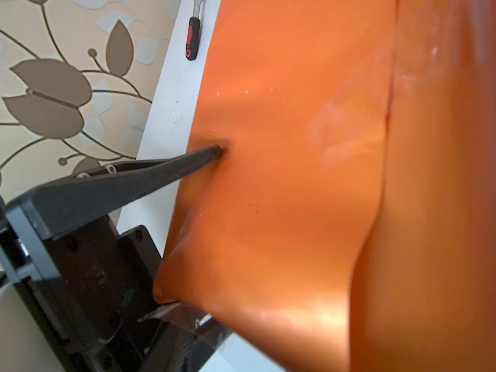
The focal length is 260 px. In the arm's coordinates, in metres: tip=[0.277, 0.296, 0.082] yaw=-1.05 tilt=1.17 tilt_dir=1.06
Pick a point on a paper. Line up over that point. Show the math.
Paper: pixel (300, 150)
Spot straight below the gripper: (235, 320)
Gap right in the image ≈ 0.043 m
Gap up in the image ≈ 0.045 m
Image right, in the arm's axes = (cos(yaw), sin(yaw)) = (cos(-1.05), sin(-1.05)) = (0.498, -0.867)
Image up, in the arm's axes = (-sin(yaw), cos(yaw)) = (0.867, 0.498)
Move = gap right × image right + gap up × image up = 0.043 × (0.498, -0.867) + 0.045 × (0.867, 0.498) = (0.060, -0.015) m
Goal = tip + move = (0.277, 0.296) + (0.060, -0.015) = (0.337, 0.281) m
Distance to move = √(0.060² + (-0.015)²) = 0.062 m
Already lined up (within 0.02 m)? 0.062 ≥ 0.02, so no
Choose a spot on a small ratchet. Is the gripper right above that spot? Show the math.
Small ratchet: pixel (196, 15)
Spot straight below the gripper: (235, 320)
Gap right in the image ≈ -0.172 m
Gap up in the image ≈ 0.410 m
Image right, in the arm's axes = (cos(yaw), sin(yaw)) = (cos(-1.05), sin(-1.05)) = (0.498, -0.867)
Image up, in the arm's axes = (-sin(yaw), cos(yaw)) = (0.867, 0.498)
Move = gap right × image right + gap up × image up = -0.172 × (0.498, -0.867) + 0.410 × (0.867, 0.498) = (0.270, 0.353) m
Goal = tip + move = (0.277, 0.296) + (0.270, 0.353) = (0.547, 0.649) m
Distance to move = √(0.270² + 0.353²) = 0.444 m
Lined up (within 0.02 m)? 0.444 ≥ 0.02, so no
